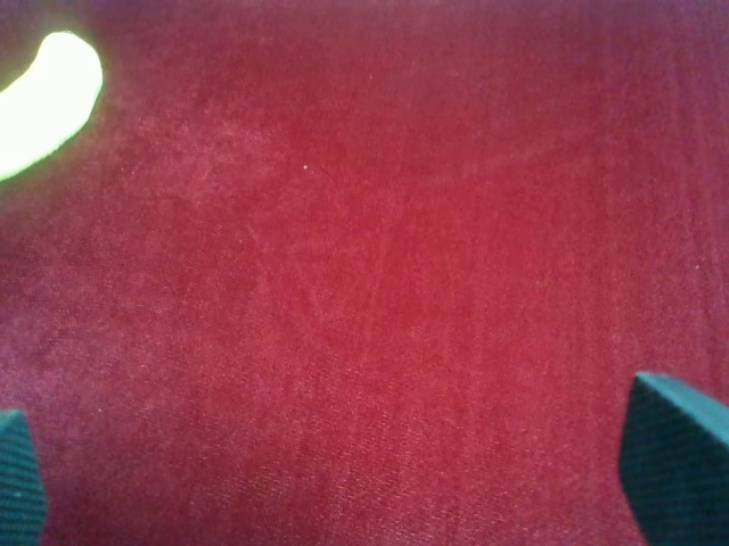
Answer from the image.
Q1. For the log: distance between the spot at pixel (276, 67) and the spot at pixel (299, 121)?
[A] 0.04 m [B] 0.10 m [C] 0.06 m
A1. C

Q2. Please give distance of the spot at pixel (132, 192) from the spot at pixel (279, 482).
[A] 0.32 m [B] 0.46 m [C] 0.23 m
A2. C

Q3. Estimate the distance from the camera to the spot at pixel (276, 67).
[A] 0.95 m [B] 0.54 m
A3. B

